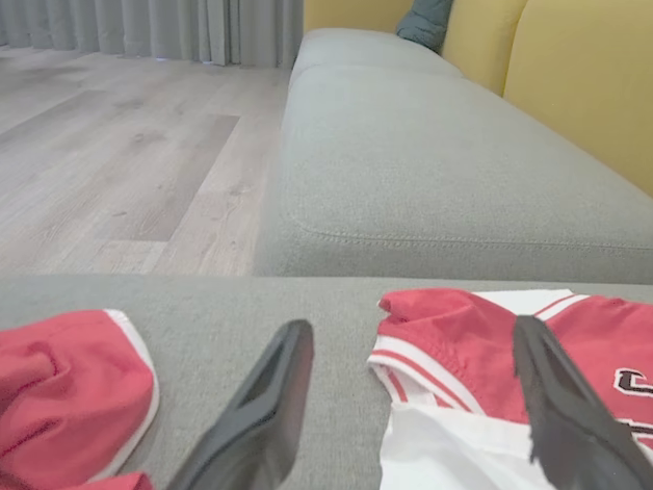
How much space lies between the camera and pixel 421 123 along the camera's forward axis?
2.918 feet

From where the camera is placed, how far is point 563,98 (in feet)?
3.644

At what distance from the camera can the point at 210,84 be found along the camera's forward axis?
115.55 inches

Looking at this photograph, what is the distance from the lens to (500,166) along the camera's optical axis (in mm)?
683

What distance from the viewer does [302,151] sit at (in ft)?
2.529

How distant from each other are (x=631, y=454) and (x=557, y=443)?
0.012 metres

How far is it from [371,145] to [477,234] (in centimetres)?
25.7

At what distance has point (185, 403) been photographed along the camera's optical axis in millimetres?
264

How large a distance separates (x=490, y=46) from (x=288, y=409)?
5.738 feet

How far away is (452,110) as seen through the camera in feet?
3.356

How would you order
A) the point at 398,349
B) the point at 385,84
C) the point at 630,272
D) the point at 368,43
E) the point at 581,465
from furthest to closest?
1. the point at 368,43
2. the point at 385,84
3. the point at 630,272
4. the point at 398,349
5. the point at 581,465

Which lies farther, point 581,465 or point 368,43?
point 368,43

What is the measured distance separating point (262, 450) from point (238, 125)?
2251 mm

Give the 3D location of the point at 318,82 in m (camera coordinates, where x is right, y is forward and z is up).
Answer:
(-0.013, 1.249, 0.380)

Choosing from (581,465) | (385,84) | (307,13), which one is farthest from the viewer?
(307,13)

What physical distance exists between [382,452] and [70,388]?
144 mm

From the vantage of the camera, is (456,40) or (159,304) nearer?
(159,304)

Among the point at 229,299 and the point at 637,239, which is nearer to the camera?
the point at 229,299

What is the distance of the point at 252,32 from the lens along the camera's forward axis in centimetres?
354.2

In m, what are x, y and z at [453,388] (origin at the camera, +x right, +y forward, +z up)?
(0.062, 0.239, -0.070)

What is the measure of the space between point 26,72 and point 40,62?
1.114ft

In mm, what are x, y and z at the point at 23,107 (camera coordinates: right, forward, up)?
(-1192, 2255, 540)

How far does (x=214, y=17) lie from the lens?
346.5 centimetres
